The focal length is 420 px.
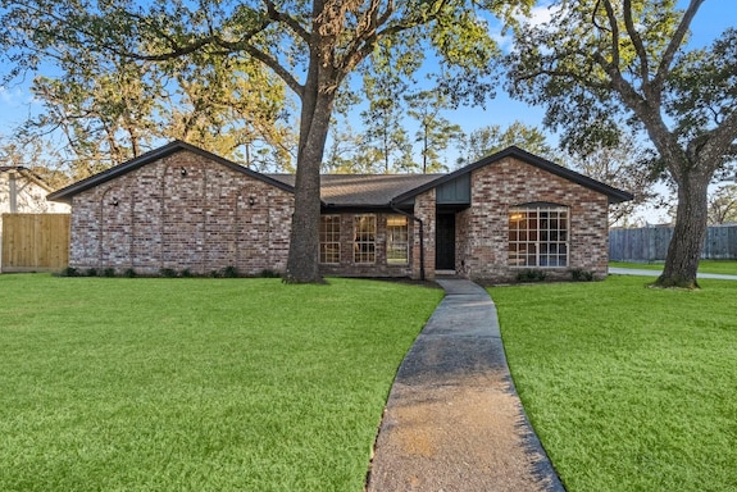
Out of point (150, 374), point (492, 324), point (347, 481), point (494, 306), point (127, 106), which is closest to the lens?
point (347, 481)

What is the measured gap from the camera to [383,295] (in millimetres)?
9146

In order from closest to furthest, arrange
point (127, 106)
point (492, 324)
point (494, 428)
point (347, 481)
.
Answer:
point (347, 481)
point (494, 428)
point (492, 324)
point (127, 106)

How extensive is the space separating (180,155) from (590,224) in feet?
44.7

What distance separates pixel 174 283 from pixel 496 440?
10.8 m

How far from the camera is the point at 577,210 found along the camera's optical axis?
44.0 ft

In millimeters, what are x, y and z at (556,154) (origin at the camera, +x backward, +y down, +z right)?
(-34911, -7493, 15450)

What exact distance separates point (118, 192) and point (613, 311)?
14.9 m

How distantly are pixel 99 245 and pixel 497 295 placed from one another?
43.0 ft

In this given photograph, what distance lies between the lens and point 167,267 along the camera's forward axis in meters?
14.3

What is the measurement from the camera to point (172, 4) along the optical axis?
11.5 meters

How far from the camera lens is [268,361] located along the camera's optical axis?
431cm

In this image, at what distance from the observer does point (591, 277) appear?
13.2m

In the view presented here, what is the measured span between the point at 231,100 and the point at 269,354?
66.3ft

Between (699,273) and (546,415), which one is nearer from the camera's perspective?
(546,415)

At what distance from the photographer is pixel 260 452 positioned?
2.48m

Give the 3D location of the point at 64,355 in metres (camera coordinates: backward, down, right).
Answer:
(-4.48, 1.17, -3.24)

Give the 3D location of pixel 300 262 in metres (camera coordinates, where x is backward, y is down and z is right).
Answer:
(-11.32, 0.43, -1.82)

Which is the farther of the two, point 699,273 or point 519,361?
point 699,273

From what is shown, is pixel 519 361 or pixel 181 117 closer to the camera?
pixel 519 361

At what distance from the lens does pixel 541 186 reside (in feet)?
43.9

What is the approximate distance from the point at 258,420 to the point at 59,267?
1803 centimetres

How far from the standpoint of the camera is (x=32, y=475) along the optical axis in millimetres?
2236
